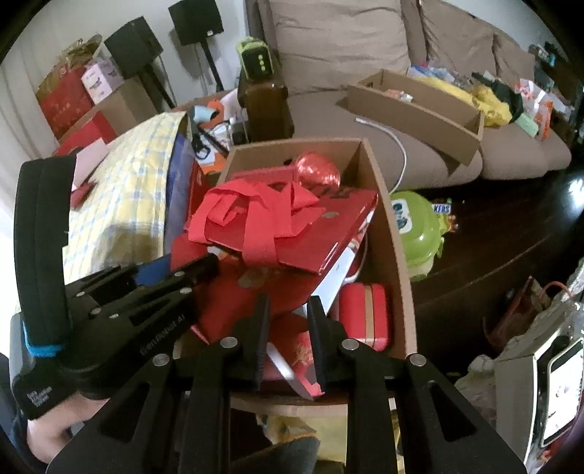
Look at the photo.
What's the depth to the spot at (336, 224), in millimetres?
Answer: 158
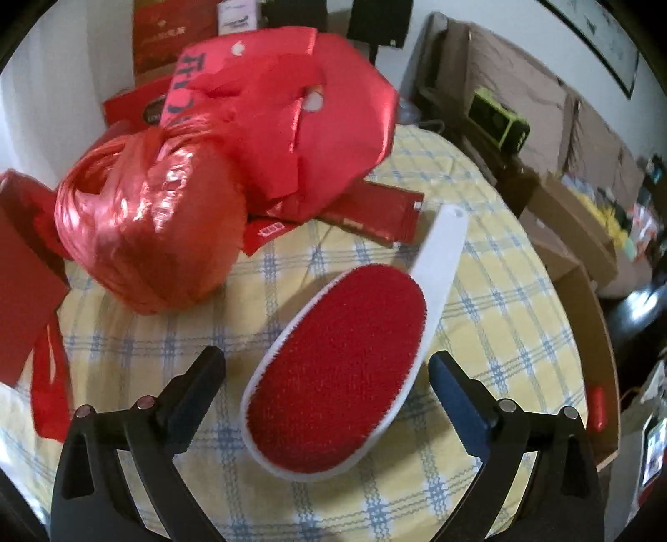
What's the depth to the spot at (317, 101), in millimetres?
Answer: 142
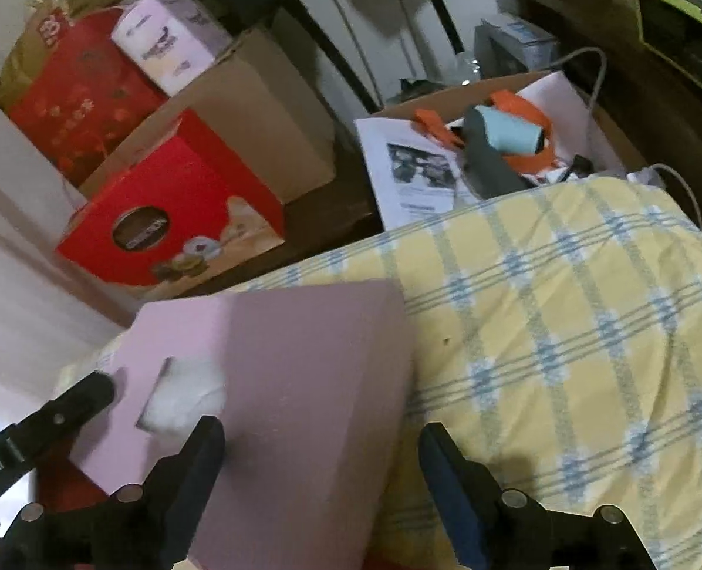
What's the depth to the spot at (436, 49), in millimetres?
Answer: 707
